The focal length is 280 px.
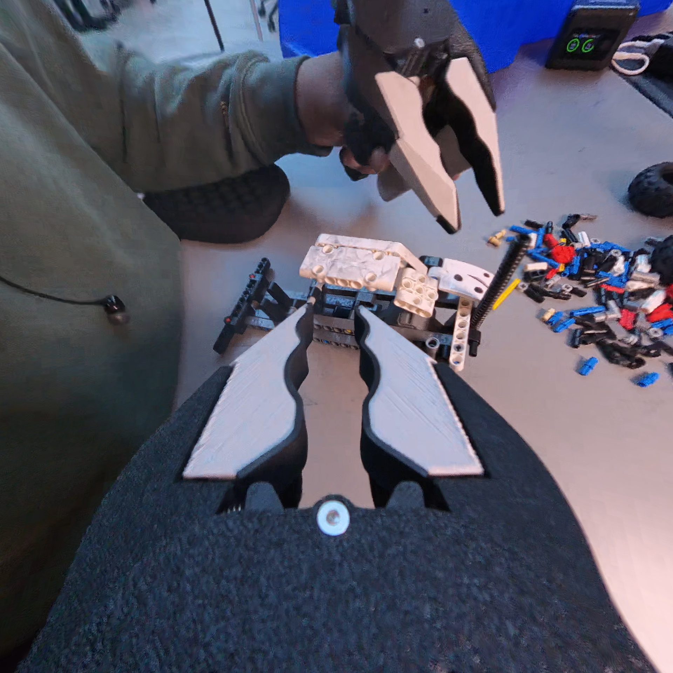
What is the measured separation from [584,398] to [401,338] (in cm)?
18.1

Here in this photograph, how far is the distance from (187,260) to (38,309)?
0.16 m

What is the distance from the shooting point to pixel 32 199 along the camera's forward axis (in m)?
0.17

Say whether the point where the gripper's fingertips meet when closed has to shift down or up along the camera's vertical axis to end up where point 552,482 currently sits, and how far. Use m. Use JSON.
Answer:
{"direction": "down", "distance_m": 0.046}

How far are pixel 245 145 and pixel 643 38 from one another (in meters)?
0.57

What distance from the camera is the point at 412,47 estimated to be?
0.17 m

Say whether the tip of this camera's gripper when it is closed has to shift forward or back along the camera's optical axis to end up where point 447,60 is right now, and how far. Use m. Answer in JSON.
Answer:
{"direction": "forward", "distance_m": 0.032}

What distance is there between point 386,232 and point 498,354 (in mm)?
160

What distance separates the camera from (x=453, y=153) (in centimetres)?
20.5

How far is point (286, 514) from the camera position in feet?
0.17

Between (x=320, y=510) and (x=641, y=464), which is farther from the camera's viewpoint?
(x=641, y=464)

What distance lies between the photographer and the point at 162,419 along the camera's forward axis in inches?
8.61

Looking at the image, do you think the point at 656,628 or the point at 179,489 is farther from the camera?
the point at 656,628

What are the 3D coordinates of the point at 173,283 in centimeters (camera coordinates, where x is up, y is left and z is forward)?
(5.1, 15.7, 27.1)

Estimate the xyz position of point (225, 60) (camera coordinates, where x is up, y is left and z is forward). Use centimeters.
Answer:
(25.3, 10.2, 25.9)

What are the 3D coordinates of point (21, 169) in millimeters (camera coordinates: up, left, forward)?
(96, 182, 163)

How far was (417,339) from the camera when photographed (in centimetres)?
17.5

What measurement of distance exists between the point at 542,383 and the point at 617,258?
0.14m

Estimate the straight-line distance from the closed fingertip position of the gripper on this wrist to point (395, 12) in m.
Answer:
0.18

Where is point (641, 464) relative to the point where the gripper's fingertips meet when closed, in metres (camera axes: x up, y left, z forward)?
(-0.095, -0.192, 0.025)

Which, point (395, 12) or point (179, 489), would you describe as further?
point (395, 12)

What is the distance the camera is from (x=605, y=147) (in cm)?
31.8

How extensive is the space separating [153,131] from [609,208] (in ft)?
1.49

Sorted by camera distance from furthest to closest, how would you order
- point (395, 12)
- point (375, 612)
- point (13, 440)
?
point (395, 12) → point (13, 440) → point (375, 612)

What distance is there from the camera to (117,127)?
273mm

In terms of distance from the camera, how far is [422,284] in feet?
0.54

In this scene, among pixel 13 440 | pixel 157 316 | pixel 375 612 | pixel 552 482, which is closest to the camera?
pixel 375 612
